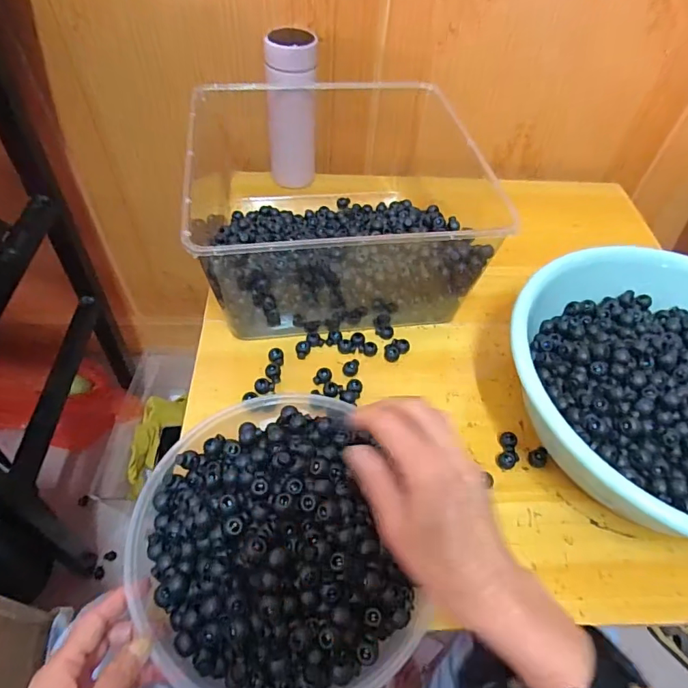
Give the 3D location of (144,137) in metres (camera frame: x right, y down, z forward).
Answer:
(-0.296, -0.307, 0.705)

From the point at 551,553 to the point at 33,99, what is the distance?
2.592 feet

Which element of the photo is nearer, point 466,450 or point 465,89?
point 466,450

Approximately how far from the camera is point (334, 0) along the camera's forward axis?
1.872 feet

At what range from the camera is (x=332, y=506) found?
13.79 inches

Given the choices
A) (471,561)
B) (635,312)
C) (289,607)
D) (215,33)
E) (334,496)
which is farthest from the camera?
(215,33)

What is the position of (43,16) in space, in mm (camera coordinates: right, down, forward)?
(-366, -398, 578)

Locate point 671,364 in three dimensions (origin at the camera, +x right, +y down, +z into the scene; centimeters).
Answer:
(30.2, 1.9, 43.7)

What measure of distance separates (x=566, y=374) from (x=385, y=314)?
190mm

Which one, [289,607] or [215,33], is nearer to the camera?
[289,607]

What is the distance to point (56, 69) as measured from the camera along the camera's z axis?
2.055ft

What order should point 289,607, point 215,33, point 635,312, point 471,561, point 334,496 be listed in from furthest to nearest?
point 215,33, point 635,312, point 334,496, point 289,607, point 471,561

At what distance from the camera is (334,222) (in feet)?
2.038

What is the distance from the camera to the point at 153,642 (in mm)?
301

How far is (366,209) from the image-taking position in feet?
2.129

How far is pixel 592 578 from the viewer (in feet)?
1.248

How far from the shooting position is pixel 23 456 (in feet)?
2.054

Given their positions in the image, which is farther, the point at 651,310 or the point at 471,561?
the point at 651,310

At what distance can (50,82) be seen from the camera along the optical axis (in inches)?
25.07

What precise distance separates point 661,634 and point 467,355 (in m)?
0.658

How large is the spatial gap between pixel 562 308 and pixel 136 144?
0.637m

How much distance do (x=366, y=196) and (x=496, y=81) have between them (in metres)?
0.232

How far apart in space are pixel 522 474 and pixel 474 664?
7.48 inches
